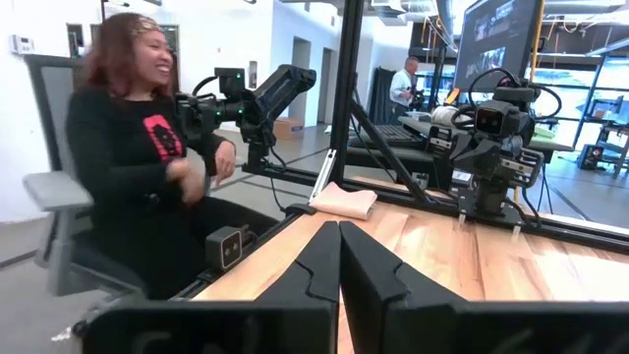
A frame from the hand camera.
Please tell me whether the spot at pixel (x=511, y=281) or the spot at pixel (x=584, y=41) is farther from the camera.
The spot at pixel (x=584, y=41).

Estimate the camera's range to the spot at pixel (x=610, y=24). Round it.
15 feet.

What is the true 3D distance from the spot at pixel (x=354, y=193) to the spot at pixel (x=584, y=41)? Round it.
19 feet.

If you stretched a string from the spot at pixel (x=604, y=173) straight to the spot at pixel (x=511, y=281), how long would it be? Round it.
19 feet.

